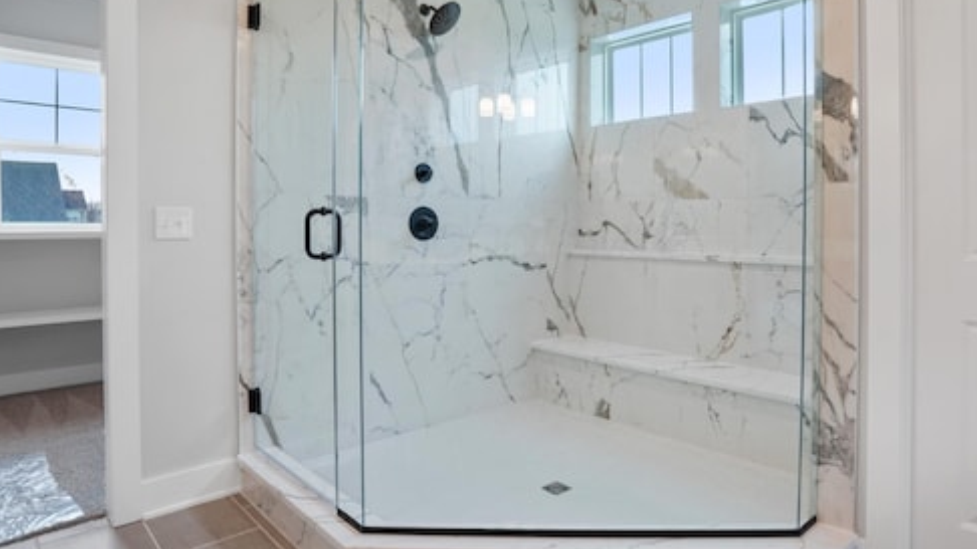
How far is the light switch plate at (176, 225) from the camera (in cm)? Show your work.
Endpoints: (153, 223), (193, 223)
Actual size ≈ 14.8 cm
Size in the image = 193 - 153 = 40 px
Focal length ≈ 610 px
Depth = focal length × actual size / size in the image = 610 × 14.8 / 40 = 225.7 cm
